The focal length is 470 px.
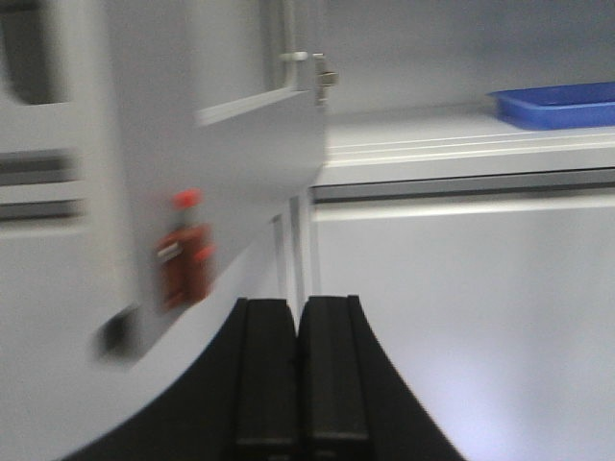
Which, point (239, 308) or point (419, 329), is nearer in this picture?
point (239, 308)

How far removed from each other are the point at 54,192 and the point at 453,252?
517mm

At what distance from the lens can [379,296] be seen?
1.996 feet

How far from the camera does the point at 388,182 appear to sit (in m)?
0.60

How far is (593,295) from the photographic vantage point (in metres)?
0.57

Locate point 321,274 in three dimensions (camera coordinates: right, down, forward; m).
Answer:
(0.032, 0.085, 0.612)

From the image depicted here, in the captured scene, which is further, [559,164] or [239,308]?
[559,164]

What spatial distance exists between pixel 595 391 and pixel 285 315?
662 millimetres

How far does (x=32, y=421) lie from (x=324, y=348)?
0.85 metres

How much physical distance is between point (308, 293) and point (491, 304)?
0.746 ft

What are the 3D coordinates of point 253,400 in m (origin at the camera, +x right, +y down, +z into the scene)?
(-0.007, 0.032, 0.078)

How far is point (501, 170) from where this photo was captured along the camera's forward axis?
57.8 cm

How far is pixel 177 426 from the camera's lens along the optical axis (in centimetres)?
6.9

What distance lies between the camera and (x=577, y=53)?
938mm

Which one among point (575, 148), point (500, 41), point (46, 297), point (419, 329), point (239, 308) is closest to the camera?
point (239, 308)

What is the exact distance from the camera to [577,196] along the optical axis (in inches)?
22.48

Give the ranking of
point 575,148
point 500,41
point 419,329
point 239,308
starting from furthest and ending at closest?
1. point 500,41
2. point 419,329
3. point 575,148
4. point 239,308

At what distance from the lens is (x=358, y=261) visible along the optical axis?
1.969 ft

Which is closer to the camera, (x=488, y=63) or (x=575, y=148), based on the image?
(x=575, y=148)

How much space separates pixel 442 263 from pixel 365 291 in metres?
0.10

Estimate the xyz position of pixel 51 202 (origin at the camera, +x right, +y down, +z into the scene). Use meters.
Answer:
(-0.326, -0.008, 0.634)

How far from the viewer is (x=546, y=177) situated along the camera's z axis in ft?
1.89
